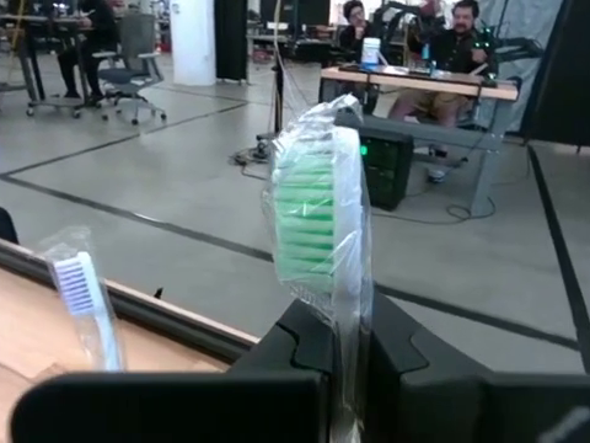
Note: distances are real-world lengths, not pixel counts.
1. How far is pixel x=526, y=257 located from pixel x=499, y=292? No need to be exact.
My estimate is 0.5 metres.
2. Out of pixel x=525, y=257 and pixel x=37, y=181, which is closer in?
The nearer one is pixel x=525, y=257.
3. I want to know how far pixel x=66, y=213 is from pixel x=37, y=181. No need to be exact.
Straight line: 0.6 metres.
4. I'm wondering how far pixel x=413, y=353 is from pixel x=78, y=166. No need to be exact.
Approximately 3.6 metres.
5. From where the camera stands, is pixel x=78, y=166 or pixel x=526, y=257 closer?
Pixel x=526, y=257 is closer.
6. How much more distant than pixel x=413, y=353 is pixel x=66, y=213? No need to be exact.
That's about 2.4 metres.
7. What's the camera's distance to pixel x=499, y=292? No need to be exact.
About 2.0 metres from the camera.
